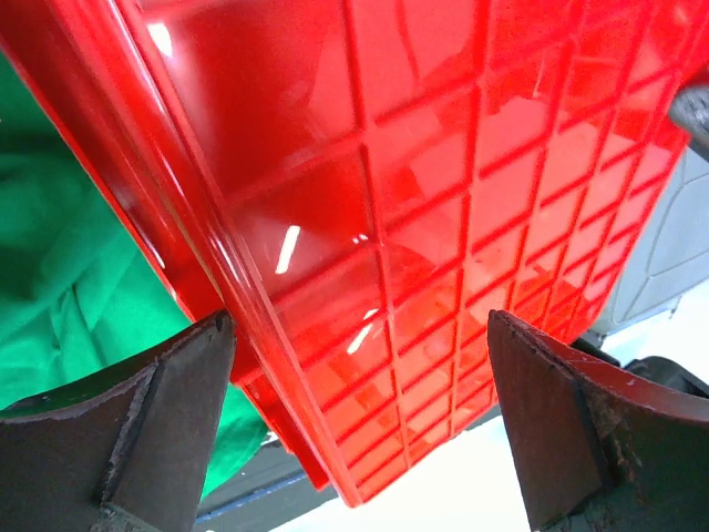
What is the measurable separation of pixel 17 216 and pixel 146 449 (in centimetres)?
13.6

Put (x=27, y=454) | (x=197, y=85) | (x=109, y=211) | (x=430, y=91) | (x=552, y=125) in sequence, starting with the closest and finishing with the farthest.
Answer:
(x=27, y=454) → (x=197, y=85) → (x=430, y=91) → (x=552, y=125) → (x=109, y=211)

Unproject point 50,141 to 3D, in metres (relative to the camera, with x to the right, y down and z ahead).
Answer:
(-0.123, -0.050, 0.170)

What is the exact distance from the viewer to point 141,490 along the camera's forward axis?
3.41 inches

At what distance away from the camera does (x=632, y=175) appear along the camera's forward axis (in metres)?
0.221

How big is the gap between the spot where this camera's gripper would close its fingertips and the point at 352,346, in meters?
0.017

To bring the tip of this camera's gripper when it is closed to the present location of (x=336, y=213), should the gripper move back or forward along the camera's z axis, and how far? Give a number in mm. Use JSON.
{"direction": "back", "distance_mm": 29}

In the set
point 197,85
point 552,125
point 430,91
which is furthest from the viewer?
point 552,125

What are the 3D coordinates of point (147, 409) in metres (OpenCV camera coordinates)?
(-0.044, 0.030, 0.089)

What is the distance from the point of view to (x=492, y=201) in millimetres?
161

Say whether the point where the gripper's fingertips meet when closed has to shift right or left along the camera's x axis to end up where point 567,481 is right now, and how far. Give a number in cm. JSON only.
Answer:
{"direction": "right", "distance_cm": 4.3}

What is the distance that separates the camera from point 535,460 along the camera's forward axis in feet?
0.354

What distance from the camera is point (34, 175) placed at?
0.555 ft

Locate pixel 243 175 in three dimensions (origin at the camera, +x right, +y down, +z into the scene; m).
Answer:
(-0.026, -0.020, 0.097)

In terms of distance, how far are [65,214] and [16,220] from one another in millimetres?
17

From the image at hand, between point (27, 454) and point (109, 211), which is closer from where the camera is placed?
point (27, 454)

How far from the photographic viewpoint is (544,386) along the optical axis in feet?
0.336

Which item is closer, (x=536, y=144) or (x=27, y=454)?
(x=27, y=454)

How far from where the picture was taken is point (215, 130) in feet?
0.288

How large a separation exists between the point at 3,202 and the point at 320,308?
0.134 m

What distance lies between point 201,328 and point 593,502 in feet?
0.339

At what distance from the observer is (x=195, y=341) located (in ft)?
0.376

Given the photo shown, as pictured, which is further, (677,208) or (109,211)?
(677,208)

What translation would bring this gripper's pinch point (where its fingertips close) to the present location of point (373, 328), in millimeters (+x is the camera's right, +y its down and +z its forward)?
(4, 4, 13)

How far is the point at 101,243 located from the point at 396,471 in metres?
0.206

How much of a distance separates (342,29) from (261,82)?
0.068 feet

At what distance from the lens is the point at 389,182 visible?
0.409 ft
